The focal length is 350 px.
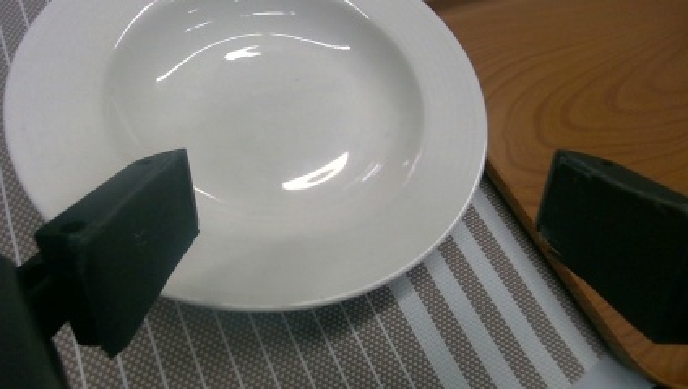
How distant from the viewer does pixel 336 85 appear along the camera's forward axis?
20.8 cm

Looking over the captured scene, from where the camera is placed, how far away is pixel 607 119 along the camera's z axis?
0.24m

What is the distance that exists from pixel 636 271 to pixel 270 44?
204 mm

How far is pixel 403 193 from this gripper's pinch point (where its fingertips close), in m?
0.06

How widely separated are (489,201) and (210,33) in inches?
7.38

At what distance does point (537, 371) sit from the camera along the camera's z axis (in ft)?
0.54

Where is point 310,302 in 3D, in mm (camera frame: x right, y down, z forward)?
(-12, 38, 125)

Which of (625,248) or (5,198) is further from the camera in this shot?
(5,198)

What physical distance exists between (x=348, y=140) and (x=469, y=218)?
8.0 centimetres

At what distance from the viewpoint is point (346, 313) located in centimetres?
16.1

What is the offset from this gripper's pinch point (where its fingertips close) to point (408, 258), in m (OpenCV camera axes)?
(0.021, 0.030, 0.034)

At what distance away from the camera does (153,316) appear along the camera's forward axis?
146 mm

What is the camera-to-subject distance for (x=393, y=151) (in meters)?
0.19

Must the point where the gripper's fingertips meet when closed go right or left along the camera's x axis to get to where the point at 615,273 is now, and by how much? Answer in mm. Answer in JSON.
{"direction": "right", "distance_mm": 51}

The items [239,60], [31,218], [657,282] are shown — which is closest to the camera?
[657,282]

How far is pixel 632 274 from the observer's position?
2.70 inches

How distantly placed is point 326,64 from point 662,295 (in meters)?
0.19

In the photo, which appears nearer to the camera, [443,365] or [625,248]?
[625,248]

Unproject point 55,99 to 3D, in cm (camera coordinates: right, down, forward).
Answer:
(-12.2, -4.0, 14.8)

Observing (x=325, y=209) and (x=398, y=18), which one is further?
(x=398, y=18)

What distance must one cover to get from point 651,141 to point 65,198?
0.34 m

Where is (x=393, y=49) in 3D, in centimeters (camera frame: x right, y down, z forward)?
(2.9, -8.5, 20.6)

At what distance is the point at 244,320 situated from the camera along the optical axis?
152 millimetres

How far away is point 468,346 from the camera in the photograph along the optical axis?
16.5 cm

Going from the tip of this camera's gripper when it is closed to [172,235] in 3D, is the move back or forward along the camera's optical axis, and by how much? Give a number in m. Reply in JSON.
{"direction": "back", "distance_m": 0.029}

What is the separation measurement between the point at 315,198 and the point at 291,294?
0.06 metres

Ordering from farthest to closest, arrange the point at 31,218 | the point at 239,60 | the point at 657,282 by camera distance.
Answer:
1. the point at 239,60
2. the point at 31,218
3. the point at 657,282
